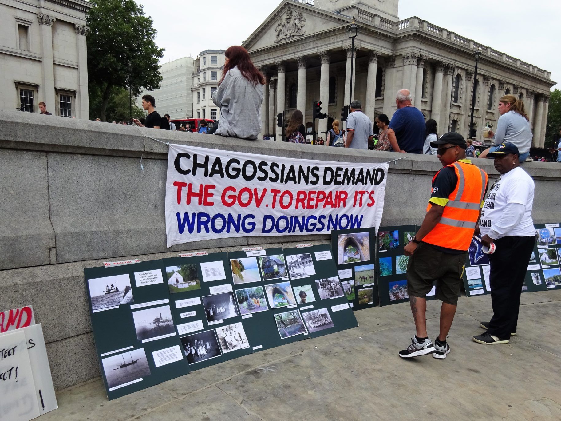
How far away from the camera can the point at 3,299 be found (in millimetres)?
2880

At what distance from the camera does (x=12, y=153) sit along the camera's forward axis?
3.01 m

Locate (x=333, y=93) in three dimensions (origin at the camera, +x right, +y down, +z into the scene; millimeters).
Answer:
(7666, -17030, 59754)

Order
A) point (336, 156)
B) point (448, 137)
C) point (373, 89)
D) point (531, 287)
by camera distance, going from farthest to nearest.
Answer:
point (373, 89) → point (531, 287) → point (336, 156) → point (448, 137)

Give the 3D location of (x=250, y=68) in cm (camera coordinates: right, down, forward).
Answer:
(-34, -161, 460)

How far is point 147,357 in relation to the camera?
3.29 metres

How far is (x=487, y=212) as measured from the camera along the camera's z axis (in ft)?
15.8

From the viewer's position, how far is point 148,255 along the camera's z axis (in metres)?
3.86

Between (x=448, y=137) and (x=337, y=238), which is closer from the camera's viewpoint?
(x=448, y=137)

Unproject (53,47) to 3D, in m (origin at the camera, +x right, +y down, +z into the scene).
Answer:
(-17.05, -12.26, 30.35)

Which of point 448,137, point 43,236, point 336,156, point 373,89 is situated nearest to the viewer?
point 43,236

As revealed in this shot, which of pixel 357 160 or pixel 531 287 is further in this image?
pixel 531 287

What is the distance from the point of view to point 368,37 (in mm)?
50534

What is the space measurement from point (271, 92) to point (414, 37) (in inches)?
921

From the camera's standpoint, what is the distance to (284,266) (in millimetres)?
4545

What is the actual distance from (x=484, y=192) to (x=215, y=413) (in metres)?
3.25

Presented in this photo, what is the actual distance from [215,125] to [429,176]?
345cm

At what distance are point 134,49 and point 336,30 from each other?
2467 cm

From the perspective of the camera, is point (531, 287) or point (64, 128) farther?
point (531, 287)

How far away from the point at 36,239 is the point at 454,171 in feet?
12.0

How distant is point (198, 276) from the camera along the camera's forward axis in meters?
3.86

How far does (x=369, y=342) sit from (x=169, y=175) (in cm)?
265

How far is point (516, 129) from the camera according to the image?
6120 millimetres
